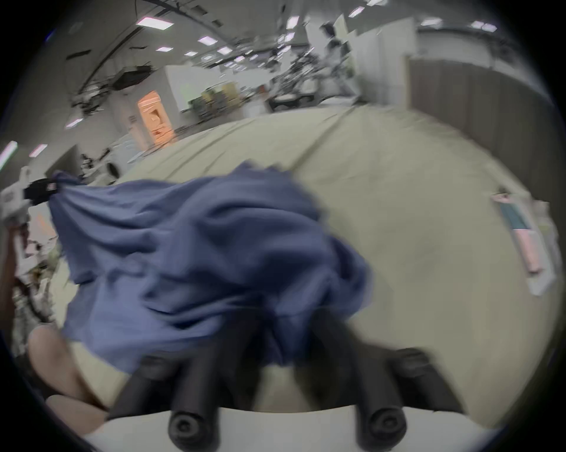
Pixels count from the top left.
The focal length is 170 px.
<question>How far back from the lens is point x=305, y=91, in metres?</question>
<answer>Approximately 3.774 m</answer>
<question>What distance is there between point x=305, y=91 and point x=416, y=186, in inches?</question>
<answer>Approximately 206.6 in</answer>
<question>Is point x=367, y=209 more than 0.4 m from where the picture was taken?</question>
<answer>No</answer>
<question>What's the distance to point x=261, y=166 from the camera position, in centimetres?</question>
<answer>Approximately 28.5 cm</answer>
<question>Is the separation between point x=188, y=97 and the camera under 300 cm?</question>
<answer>No</answer>
